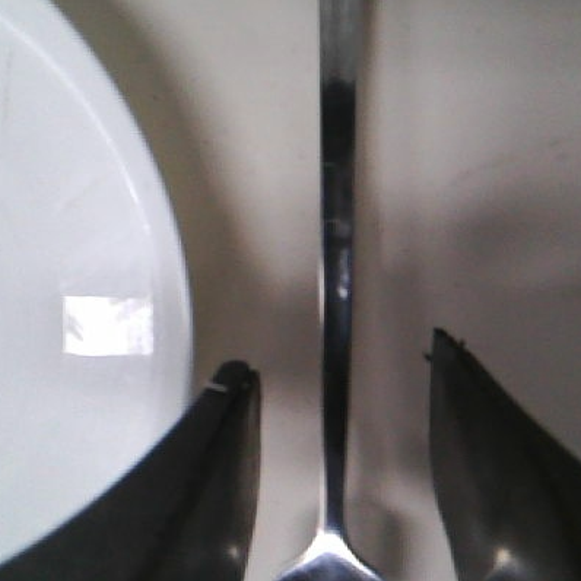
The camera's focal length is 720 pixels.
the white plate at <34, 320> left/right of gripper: left
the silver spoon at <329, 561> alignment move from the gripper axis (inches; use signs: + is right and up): [-0.2, -1.6]
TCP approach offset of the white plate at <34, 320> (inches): 1.3
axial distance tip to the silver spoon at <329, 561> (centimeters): 1.0
